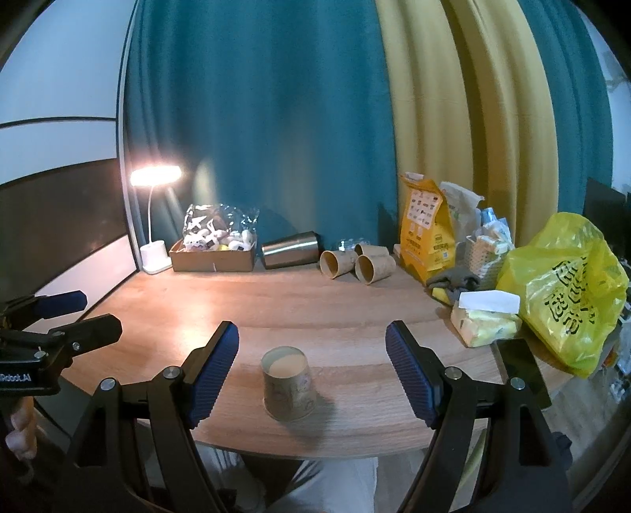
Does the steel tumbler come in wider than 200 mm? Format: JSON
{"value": false}

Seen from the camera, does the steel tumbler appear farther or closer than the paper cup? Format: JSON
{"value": "farther"}

